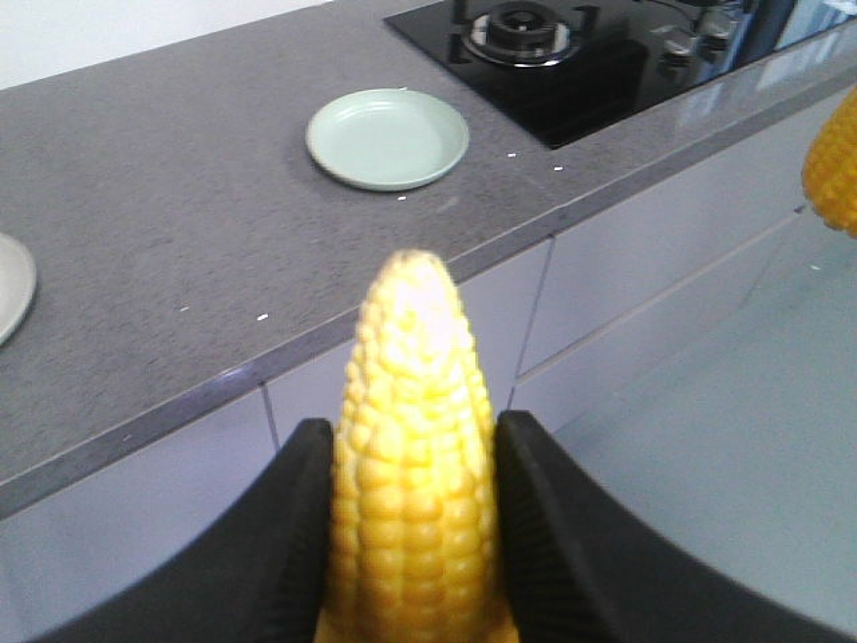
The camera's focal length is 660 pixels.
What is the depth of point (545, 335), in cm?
102.3
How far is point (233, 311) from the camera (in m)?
0.652
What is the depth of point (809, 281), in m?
1.890
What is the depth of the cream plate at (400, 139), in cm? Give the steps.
Physical span ≈ 19.7 cm
Endpoints: (307, 139), (468, 139)
Span in the image = 468 − 307 = 161 px
Depth = focal length × physical span ÷ span in the image = 660 × 19.7 ÷ 161 = 80.8 cm
